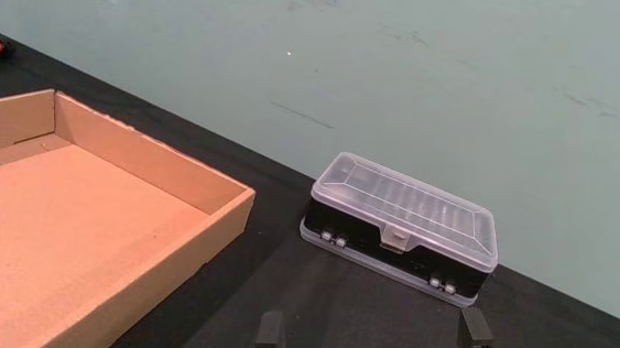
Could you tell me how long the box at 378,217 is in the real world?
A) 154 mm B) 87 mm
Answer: A)
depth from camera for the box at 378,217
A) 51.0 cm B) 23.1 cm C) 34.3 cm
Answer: C)
